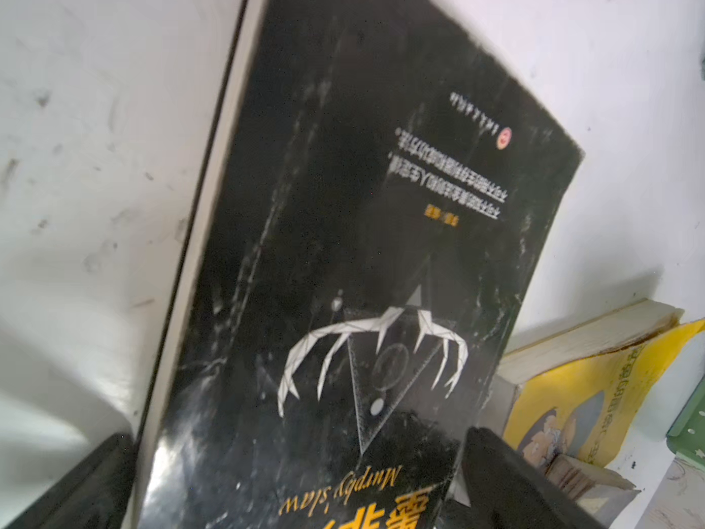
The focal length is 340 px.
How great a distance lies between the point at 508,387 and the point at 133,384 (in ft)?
0.562

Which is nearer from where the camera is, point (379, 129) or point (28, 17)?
point (28, 17)

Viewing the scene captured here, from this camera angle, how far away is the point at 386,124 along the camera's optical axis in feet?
0.306

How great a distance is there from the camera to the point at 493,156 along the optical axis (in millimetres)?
124

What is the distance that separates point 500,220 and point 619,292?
197 millimetres

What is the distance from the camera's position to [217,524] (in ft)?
0.308

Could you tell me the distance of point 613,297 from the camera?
0.274m

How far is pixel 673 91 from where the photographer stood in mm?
224

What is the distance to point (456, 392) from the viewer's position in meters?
0.151

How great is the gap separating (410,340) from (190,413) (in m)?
0.074

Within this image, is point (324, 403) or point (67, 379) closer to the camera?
point (67, 379)

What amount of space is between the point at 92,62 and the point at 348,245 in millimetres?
70

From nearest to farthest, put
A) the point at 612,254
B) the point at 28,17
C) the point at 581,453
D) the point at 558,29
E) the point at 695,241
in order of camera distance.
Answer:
the point at 28,17 → the point at 558,29 → the point at 612,254 → the point at 581,453 → the point at 695,241

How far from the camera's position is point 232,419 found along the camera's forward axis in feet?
0.291

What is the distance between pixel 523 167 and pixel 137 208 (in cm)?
13.2

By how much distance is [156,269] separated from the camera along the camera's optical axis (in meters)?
0.081

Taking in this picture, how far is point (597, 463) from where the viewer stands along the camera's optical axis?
0.325 metres

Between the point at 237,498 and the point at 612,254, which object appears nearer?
the point at 237,498

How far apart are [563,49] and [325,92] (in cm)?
12.2

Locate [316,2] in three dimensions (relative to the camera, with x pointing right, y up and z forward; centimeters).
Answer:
(-0.9, 5.6, 7.6)

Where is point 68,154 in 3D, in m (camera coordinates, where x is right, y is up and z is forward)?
(-0.060, 0.022, 0.064)

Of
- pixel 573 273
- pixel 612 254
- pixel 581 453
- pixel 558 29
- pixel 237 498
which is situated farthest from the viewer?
pixel 581 453

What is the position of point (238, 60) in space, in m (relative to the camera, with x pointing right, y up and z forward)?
(-0.027, 0.045, 0.077)
